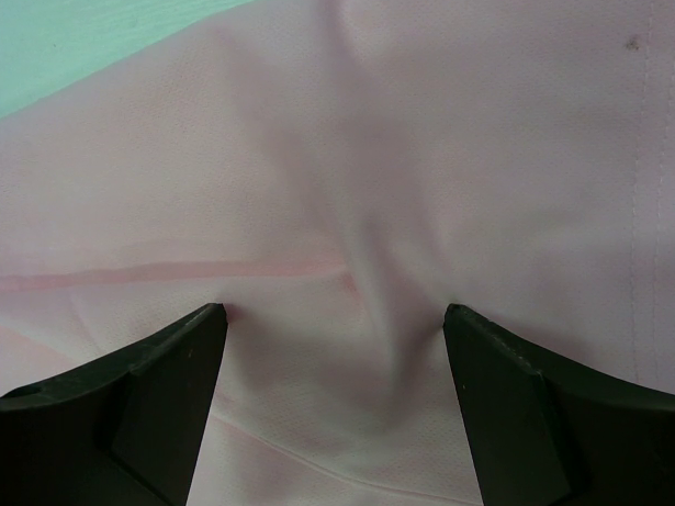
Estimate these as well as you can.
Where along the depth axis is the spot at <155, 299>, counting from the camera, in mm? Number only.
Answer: 165
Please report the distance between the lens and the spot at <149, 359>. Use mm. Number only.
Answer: 94
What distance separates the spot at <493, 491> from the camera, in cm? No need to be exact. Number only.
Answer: 10
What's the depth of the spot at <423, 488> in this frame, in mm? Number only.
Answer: 153
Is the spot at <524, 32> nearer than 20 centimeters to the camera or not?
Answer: Yes
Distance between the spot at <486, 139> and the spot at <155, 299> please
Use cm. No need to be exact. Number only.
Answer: 13
